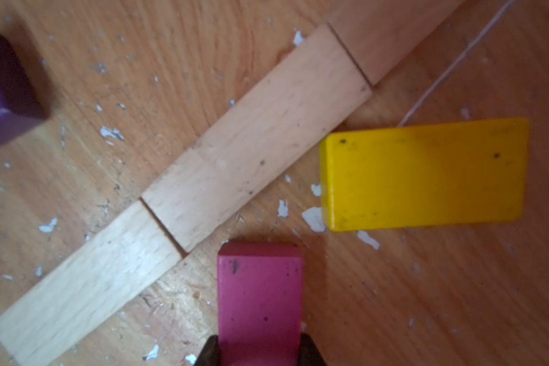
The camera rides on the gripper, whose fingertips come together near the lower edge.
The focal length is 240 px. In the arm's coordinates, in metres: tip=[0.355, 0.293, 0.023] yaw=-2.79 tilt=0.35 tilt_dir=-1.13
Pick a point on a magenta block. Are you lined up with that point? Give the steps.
Magenta block: at (260, 299)
Spot straight below the gripper: (261, 348)
Offset right in the picture ≈ 0.000 m
Offset up in the picture ≈ 0.024 m
Picture right, in the arm's axes = (cos(yaw), sin(yaw)) = (cos(-2.79), sin(-2.79)) = (-0.939, -0.344)
Picture up, in the arm's axes = (-sin(yaw), cos(yaw)) = (0.344, -0.939)
Move = offset right * picture right + offset up * picture up = 0.000 * (-0.939, -0.344) + 0.024 * (0.344, -0.939) = (0.008, -0.023) m
Target = tip + move = (0.355, 0.293) + (0.008, -0.023) = (0.363, 0.270) m
Length of the move = sqrt(0.008^2 + (-0.023)^2) = 0.024 m
Lined up (within 0.02 m)? 0.024 >= 0.02, so no
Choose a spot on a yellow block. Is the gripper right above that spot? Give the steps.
Yellow block: at (423, 171)
Spot straight below the gripper: (261, 348)
Offset right in the picture ≈ 0.051 m
Offset up in the picture ≈ 0.063 m
Picture right, in the arm's axes = (cos(yaw), sin(yaw)) = (cos(-2.79), sin(-2.79)) = (-0.939, -0.344)
Picture up, in the arm's axes = (-sin(yaw), cos(yaw)) = (0.344, -0.939)
Move = offset right * picture right + offset up * picture up = 0.051 * (-0.939, -0.344) + 0.063 * (0.344, -0.939) = (-0.026, -0.077) m
Target = tip + move = (0.355, 0.293) + (-0.026, -0.077) = (0.329, 0.216) m
Length of the move = sqrt((-0.026)^2 + (-0.077)^2) = 0.081 m
Lined up (within 0.02 m)? 0.081 >= 0.02, so no
